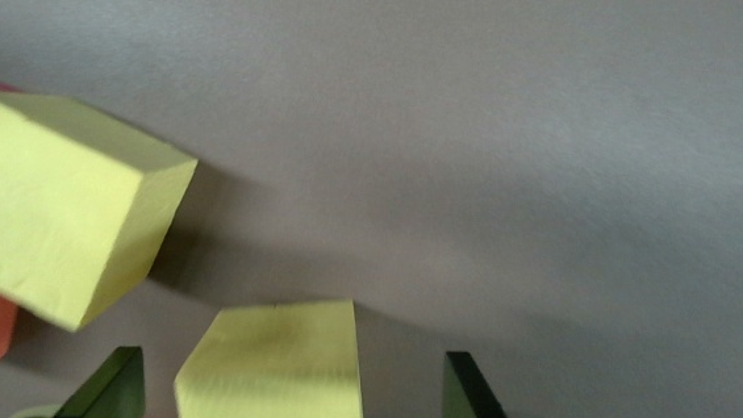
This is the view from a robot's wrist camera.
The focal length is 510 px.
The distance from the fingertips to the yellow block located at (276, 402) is 10 millimetres.
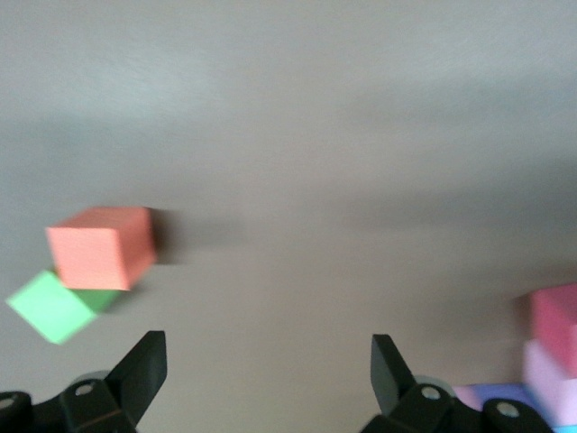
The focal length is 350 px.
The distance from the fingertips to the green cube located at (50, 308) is 274 millimetres.
